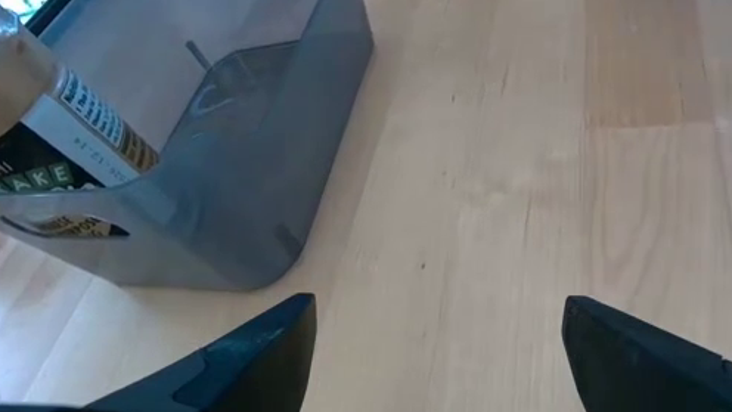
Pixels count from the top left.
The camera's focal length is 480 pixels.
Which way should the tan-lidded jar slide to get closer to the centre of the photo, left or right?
right
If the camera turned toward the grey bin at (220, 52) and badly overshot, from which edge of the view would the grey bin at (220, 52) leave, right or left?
right
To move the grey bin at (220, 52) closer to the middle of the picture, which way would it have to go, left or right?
right
